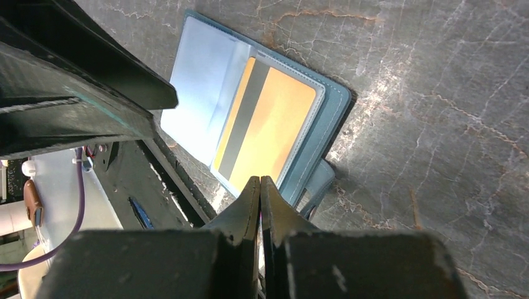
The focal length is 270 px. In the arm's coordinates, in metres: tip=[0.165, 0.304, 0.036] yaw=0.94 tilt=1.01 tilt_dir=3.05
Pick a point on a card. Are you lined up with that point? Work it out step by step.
Card: pixel (274, 130)
Spot straight below the gripper: (280, 177)
Error right in the image ≈ -0.002 m
Error up in the image ≈ 0.028 m
Image right, in the arm's axes = (cos(yaw), sin(yaw)) = (cos(0.94), sin(0.94)) = (0.590, 0.808)
Image up, in the arm's axes = (-sin(yaw), cos(yaw)) = (-0.808, 0.590)
Move = error right · image right + error up · image up = -0.002 · (0.590, 0.808) + 0.028 · (-0.808, 0.590) = (-0.024, 0.015) m
Goal = tip + move = (0.165, 0.304) + (-0.024, 0.015) = (0.141, 0.319) m
Length of the move = √((-0.024)² + 0.015²) = 0.028 m
Lined up (within 0.02 m)? 0.028 ≥ 0.02, so no
